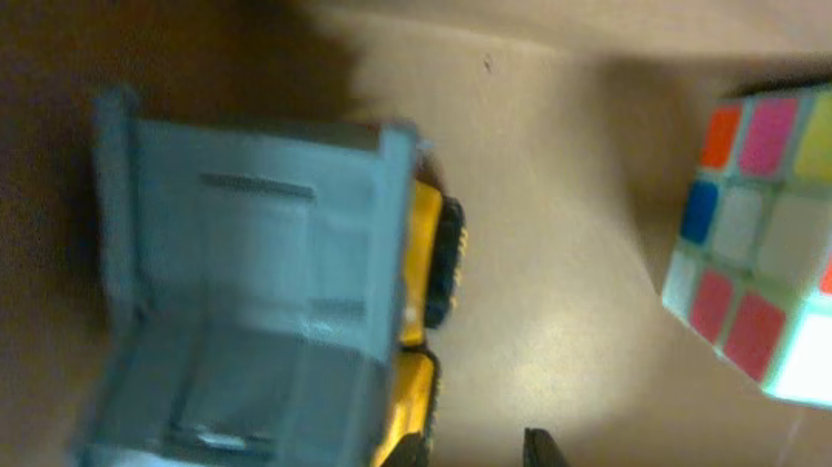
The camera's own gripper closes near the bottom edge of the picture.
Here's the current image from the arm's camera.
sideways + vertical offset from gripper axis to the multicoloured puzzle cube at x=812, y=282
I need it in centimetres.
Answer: right 6.1 centimetres, up 3.5 centimetres
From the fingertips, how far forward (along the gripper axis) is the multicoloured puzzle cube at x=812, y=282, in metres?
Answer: approximately 0.006 metres
